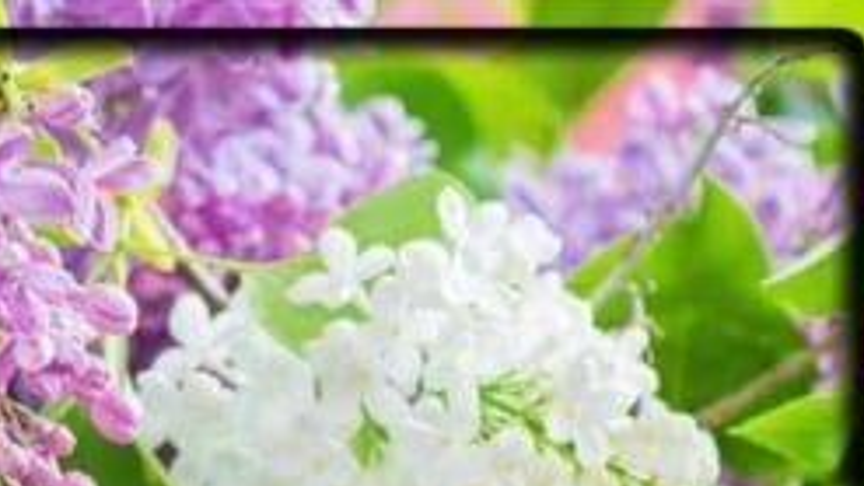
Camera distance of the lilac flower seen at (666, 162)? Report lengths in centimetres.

99.9 cm.

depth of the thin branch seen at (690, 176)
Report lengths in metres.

About 0.948 m.

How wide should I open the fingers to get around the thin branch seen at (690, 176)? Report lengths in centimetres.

I'd put it at 0.4 cm.

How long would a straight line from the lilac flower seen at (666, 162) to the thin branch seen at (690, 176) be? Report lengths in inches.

approx 2.0 in

